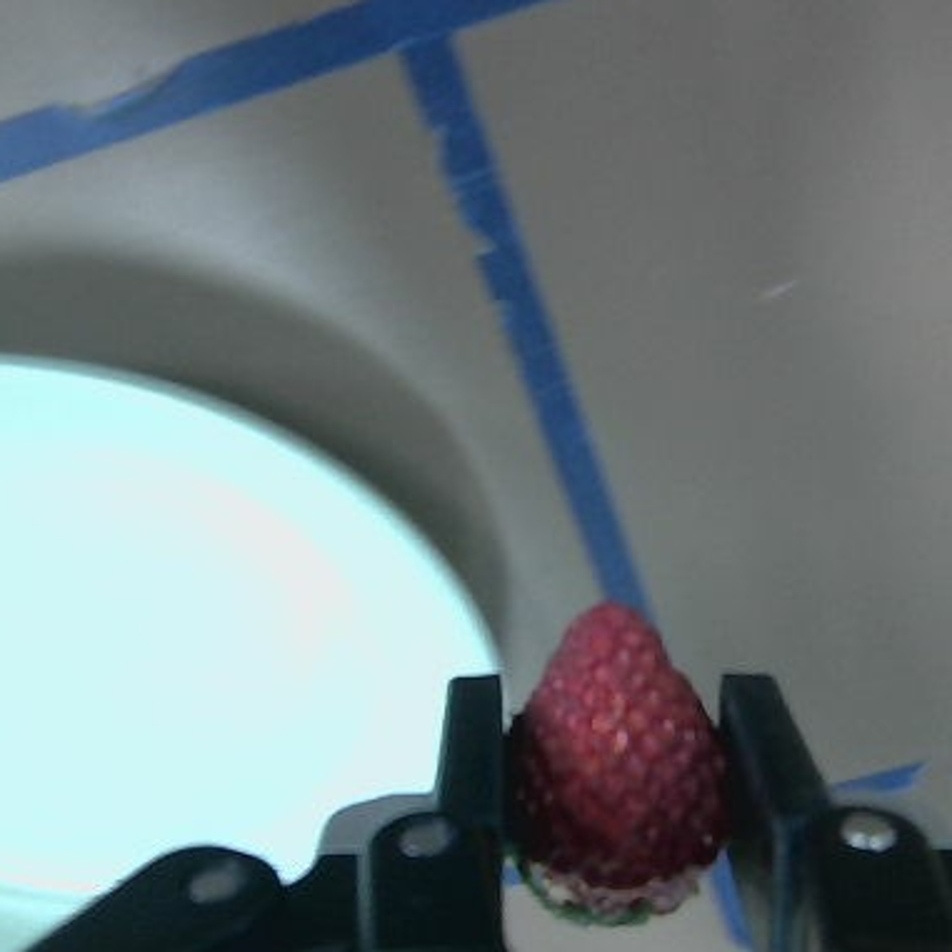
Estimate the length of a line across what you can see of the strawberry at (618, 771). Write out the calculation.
Physical size ~ 3.7 cm
Edge pixels: (618, 603), (618, 925)
Size in the image = 925 - 603 = 322 px
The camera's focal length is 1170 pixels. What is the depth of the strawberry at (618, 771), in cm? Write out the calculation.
Depth = focal length * physical size / size in the image = 1170 * 3.7 / 322 = 13.4 cm
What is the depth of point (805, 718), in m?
0.308
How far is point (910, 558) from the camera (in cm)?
27.7
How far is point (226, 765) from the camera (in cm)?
28.9
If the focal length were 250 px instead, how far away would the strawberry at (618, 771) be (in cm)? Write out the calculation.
Depth = focal length * physical size / size in the image = 250 * 3.7 / 322 = 2.9 cm
